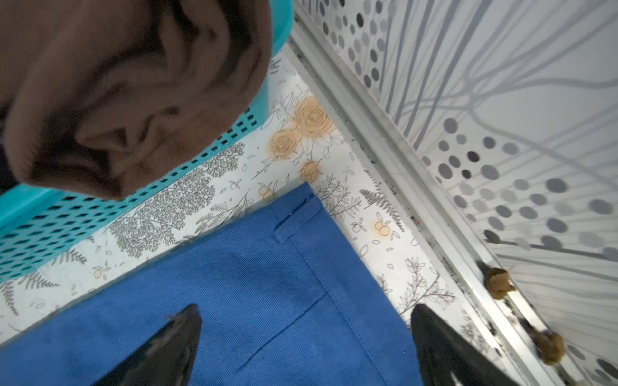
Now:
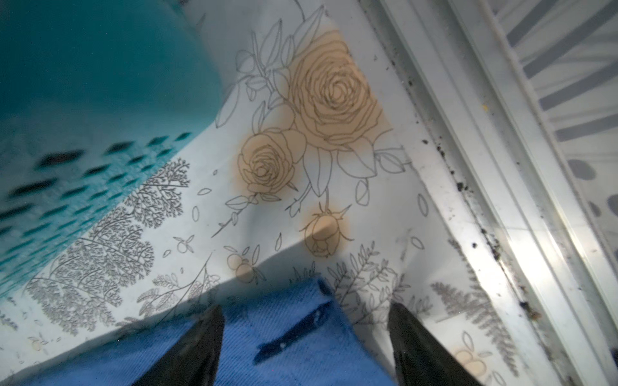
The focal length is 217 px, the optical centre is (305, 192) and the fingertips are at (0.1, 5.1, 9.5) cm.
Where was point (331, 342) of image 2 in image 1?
[314, 209]
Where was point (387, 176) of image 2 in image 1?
[336, 145]
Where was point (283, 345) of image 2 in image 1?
[290, 213]
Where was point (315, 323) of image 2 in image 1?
[307, 200]
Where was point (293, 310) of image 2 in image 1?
[296, 196]
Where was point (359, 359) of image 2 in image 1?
[328, 223]
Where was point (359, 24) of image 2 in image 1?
[322, 98]
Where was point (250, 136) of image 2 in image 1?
[277, 132]
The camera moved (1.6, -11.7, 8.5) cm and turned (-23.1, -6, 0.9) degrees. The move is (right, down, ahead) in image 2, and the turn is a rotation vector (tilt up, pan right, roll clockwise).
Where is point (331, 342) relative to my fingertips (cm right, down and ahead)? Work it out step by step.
In image 1: (314, 209)
Lens distortion: small
Without the rotation = (314, 209) rotated by (23.1, 6, -0.9) degrees = (338, 118)
Shift in y = 118 − 342 = -224 px
Pixels from centre = 118 − 192 = -74 px
Depth = (focal length × move down − pixels from centre × move ahead) / shift = (217 × (-11.7) − (-74) × 8.5) / (-224) = (-2538.9 − (-629)) / (-224) = -1909.9 / (-224) = 8.5 cm
Right of the camera ≈ 1.0 cm
Down from the camera ≈ 5.5 cm
Offset = (right, down, depth) − fingertips = (1.0, 5.5, 8.5) − (0.1, 5.1, 9.5) = (0.9, 0.4, -1.0) cm
Between the fingers? yes
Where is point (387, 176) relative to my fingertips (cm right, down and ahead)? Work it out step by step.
In image 1: (336, 145)
Lens distortion: small
Without the rotation = (336, 145) rotated by (23.1, 6, -0.9) degrees = (367, 35)
Shift in y = 35 − 176 = -141 px
Pixels from centre = 35 − 192 = -157 px
Depth = (focal length × move down − pixels from centre × move ahead) / shift = (217 × (-11.7) − (-157) × 8.5) / (-141) = (-2538.9 − (-1334.5)) / (-141) = -1204.4 / (-141) = 8.5 cm
Right of the camera = (x − centre x) × depth / focal length = (387 − 305) × 8.5 / 217 = 3.2 cm
Down from the camera = (y − centre y) × depth / focal length = (176 − 192) × 8.5 / 217 = -0.6 cm
Offset = (right, down, depth) − fingertips = (3.2, -0.6, 8.5) − (0.1, 5.1, 9.5) = (3.1, -5.7, -1.0) cm
Between the fingers? no
